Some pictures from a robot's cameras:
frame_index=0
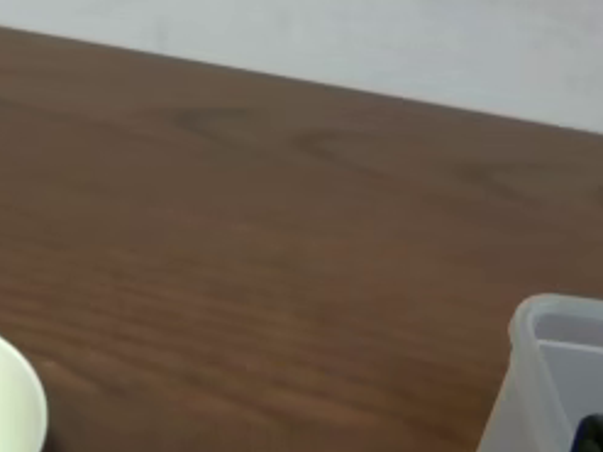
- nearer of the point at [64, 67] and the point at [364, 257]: The point at [364, 257].
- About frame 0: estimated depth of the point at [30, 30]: 58.4 cm.
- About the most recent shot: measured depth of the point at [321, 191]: 48.9 cm.
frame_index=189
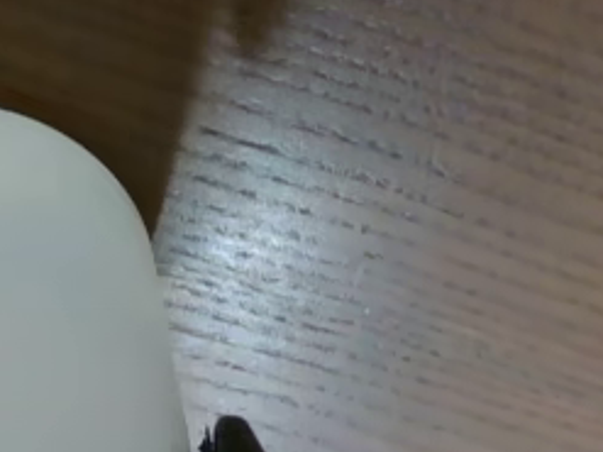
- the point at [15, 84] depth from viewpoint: 11.1 cm.
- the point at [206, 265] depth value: 13.4 cm.
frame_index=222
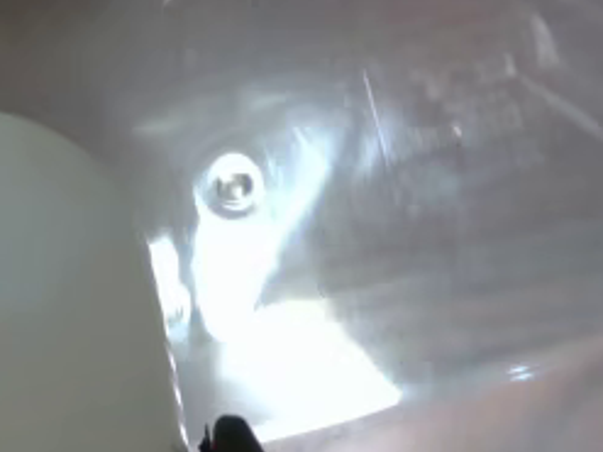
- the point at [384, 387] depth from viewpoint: 24.2 cm.
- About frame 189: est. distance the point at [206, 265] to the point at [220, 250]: 0.4 cm.
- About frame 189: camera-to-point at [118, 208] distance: 11.4 cm.
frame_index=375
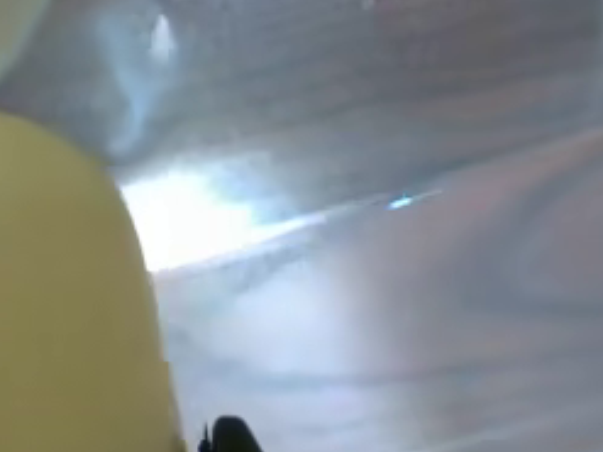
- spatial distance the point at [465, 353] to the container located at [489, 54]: 9.7 cm.
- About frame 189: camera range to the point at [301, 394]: 15.5 cm.
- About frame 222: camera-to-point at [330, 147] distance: 21.1 cm.
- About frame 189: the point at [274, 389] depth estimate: 15.4 cm.
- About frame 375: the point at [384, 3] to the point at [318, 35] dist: 1.8 cm.
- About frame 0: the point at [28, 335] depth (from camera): 33.6 cm.
